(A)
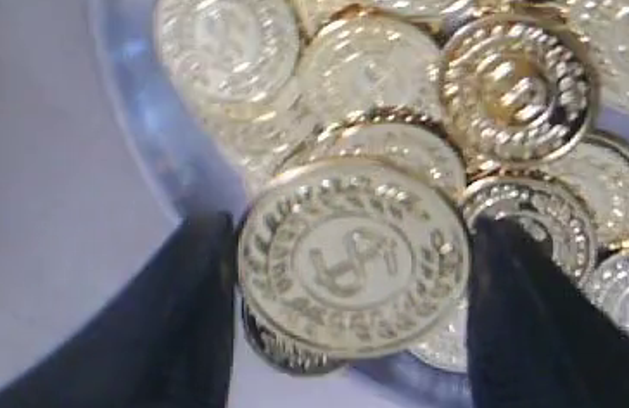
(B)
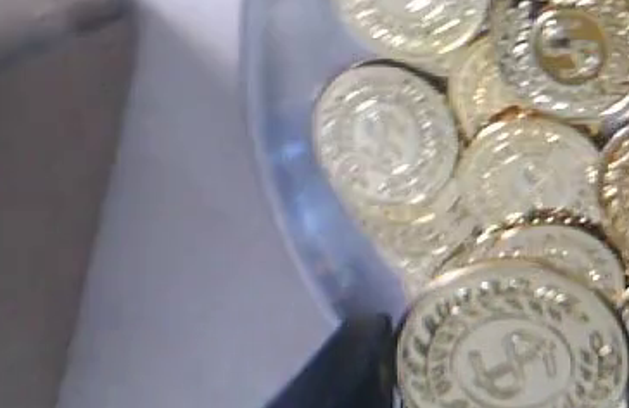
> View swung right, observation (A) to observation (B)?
no
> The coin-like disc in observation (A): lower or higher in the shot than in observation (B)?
higher
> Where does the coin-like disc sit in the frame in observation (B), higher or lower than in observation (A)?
lower
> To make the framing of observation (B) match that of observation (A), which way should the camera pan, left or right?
right
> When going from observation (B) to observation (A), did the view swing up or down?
down
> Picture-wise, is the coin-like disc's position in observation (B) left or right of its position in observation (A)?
right
